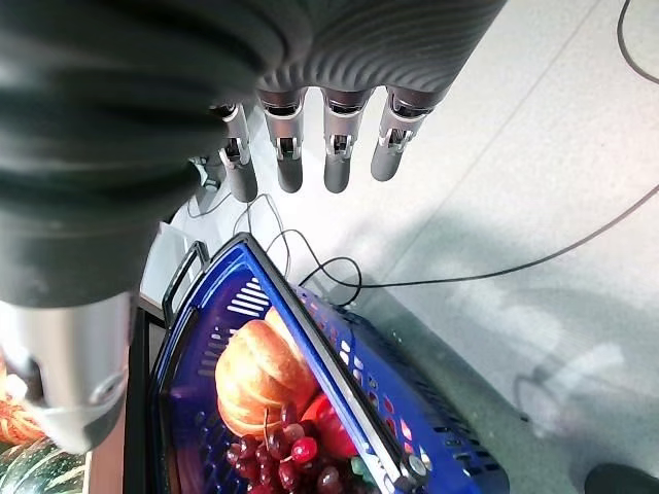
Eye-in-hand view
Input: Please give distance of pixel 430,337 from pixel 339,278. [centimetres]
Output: About 28.7 cm, straight-line.
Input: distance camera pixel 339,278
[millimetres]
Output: Looks like 843 mm.
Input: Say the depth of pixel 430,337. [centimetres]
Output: That's 62.5 cm.
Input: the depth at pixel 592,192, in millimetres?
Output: 521 mm.
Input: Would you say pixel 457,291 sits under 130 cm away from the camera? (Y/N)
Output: Y.
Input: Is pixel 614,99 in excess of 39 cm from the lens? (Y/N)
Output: Y.
